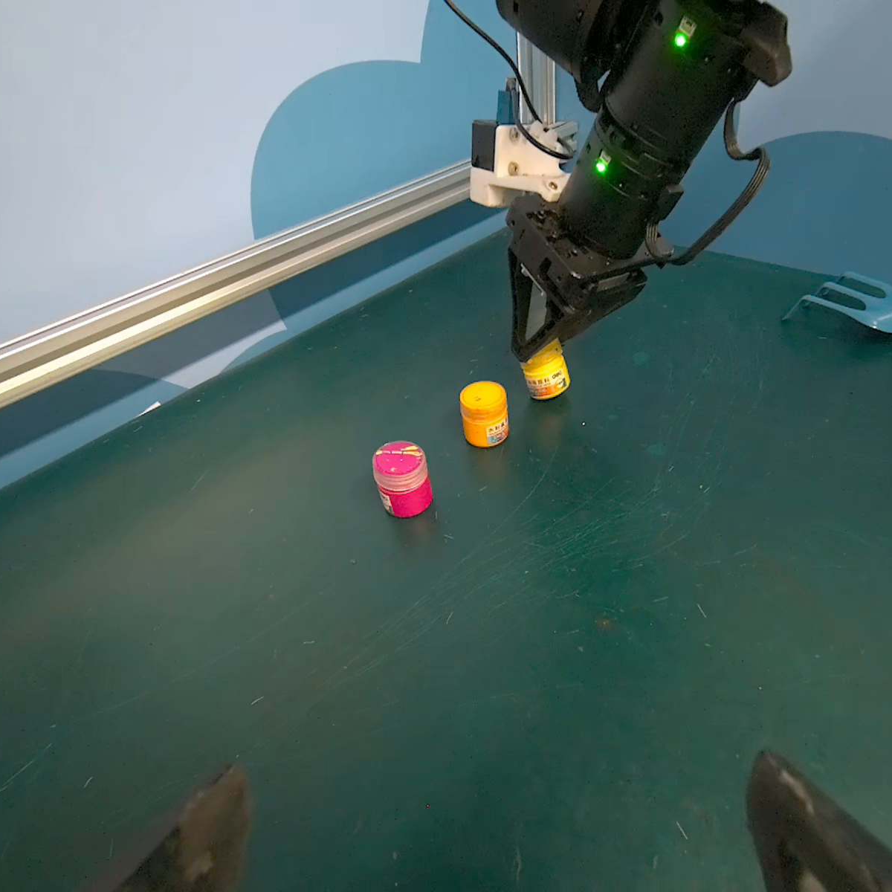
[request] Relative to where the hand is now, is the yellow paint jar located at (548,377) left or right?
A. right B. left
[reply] A
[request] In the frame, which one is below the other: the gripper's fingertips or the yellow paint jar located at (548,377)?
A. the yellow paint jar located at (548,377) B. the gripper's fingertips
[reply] B
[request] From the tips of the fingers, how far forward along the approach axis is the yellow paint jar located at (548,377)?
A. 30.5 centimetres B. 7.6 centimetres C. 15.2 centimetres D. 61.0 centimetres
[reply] A
